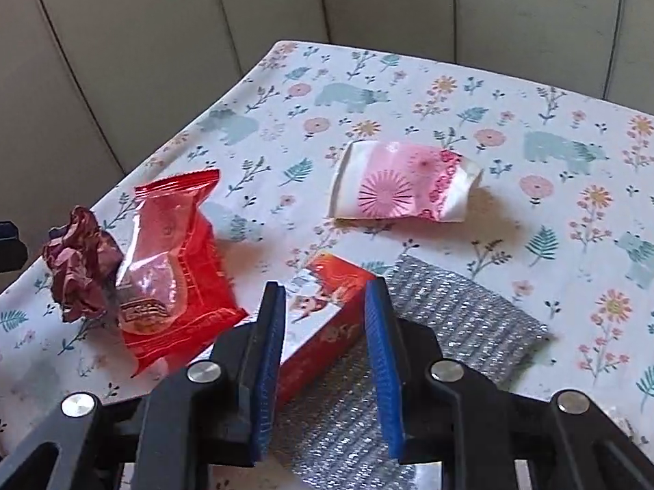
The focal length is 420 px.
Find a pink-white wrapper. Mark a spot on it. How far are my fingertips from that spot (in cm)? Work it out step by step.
Where the fingertips would meet: at (328, 301), depth ≈ 12.9 cm
Pink-white wrapper: at (405, 192), depth ≈ 24.0 cm
Ahead = object depth - fingertip depth = 24.0 - 12.9 = 11.1 cm
Right of the fingertips ≈ 4.5 cm
Down from the fingertips ≈ -3.3 cm
Total distance = sqrt(ahead^2 + right^2 + down^2) = sqrt(11.1^2 + 4.5^2 + (-3.3)^2) = 12.4 cm
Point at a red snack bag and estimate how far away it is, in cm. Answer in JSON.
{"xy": [172, 274], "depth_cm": 21.6}
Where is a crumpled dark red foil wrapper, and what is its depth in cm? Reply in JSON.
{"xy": [83, 274], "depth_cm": 20.0}
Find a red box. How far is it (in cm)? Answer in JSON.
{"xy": [323, 322], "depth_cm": 17.9}
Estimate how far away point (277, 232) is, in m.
0.27
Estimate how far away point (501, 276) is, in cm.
21.7
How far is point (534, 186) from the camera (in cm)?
25.8
